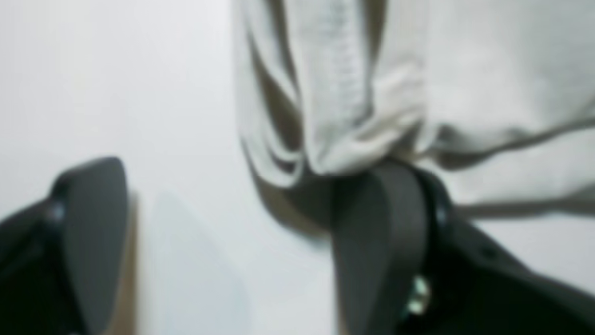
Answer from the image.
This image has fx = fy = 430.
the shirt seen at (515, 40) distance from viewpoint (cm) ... 10.9
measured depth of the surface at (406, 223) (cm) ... 8.0
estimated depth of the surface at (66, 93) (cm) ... 12.1
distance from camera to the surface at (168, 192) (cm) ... 12.2
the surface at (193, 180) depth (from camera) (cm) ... 12.2
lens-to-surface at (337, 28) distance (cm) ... 10.0
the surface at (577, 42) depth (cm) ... 10.7
